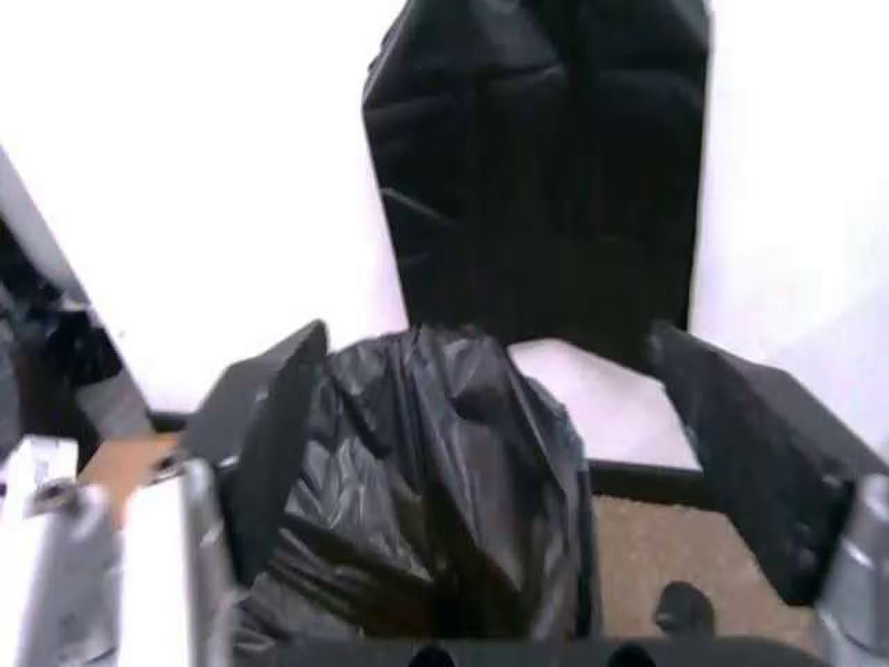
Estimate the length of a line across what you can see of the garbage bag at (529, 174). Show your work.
Physical span ≈ 29.6 cm
Opposite edges: (375, 164), (696, 186)
Span in the image = √((696 - 375)² + (186 - 164)²) = 322 px
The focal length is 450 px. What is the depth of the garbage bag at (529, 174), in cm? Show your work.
Distance from the camera = focal length · physical span / span in the image = 450 · 29.6 / 322 = 41.4 cm
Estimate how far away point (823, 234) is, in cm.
41.3
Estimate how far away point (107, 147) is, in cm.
60.7
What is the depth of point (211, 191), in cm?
59.2
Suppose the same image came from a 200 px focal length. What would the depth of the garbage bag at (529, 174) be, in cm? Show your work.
Distance from the camera = focal length · physical span / span in the image = 200 · 29.6 / 322 = 18.4 cm
